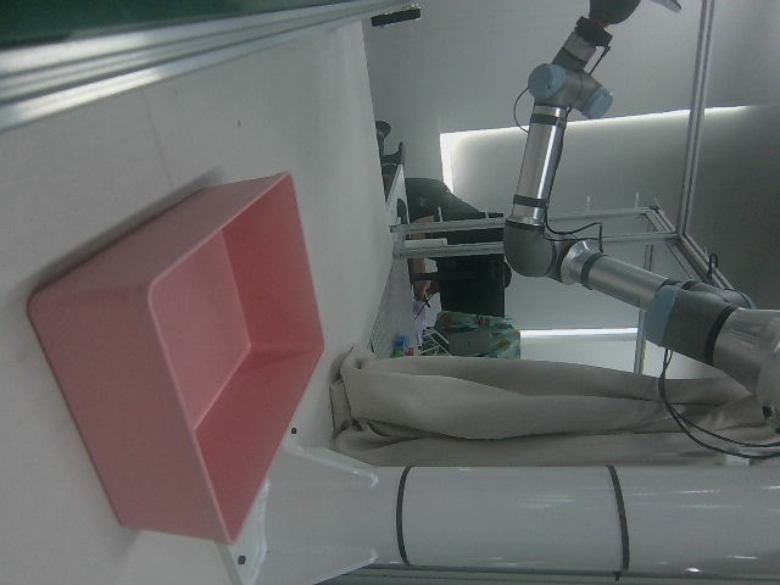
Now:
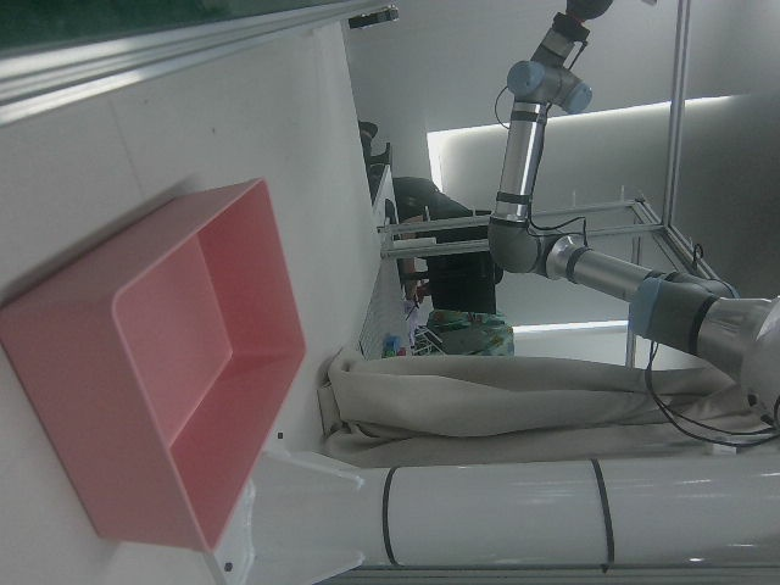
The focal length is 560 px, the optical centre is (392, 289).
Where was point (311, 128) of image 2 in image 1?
[331, 125]
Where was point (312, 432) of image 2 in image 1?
[323, 428]
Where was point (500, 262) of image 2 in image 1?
[513, 265]
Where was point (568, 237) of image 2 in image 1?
[583, 242]
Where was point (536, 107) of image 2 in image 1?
[556, 111]
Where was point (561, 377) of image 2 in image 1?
[573, 382]
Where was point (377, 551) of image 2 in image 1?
[390, 550]
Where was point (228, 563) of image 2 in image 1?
[241, 556]
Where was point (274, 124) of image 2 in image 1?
[296, 120]
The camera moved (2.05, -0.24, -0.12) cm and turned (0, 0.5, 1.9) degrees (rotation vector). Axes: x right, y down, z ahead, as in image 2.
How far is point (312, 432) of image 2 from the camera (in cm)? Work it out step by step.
Match in image 1: (323, 428)
Lens distortion: small
With the camera's turn undone = (323, 428) rotated by (0, -0.5, -1.9) degrees = (323, 430)
Parallax in x = 323 − 312 = 11 px
Pixels from centre = 323 − 392 = -69 px
Depth = (focal length × move right − pixels from centre × move ahead) / parallax = (560 × 2.05 − (-69) × (-0.12)) / 11 = (1148 − 8.28) / 11 = 1139.72 / 11 = 103.6 cm
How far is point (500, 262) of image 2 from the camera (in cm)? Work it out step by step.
Match in image 1: (513, 265)
Lens distortion: small
With the camera's turn undone = (513, 265) rotated by (0, -0.5, -1.9) degrees = (507, 261)
Parallax in x = 507 − 500 = 7 px, too small to triangulate
Depth by eye ≈ 139.4 cm
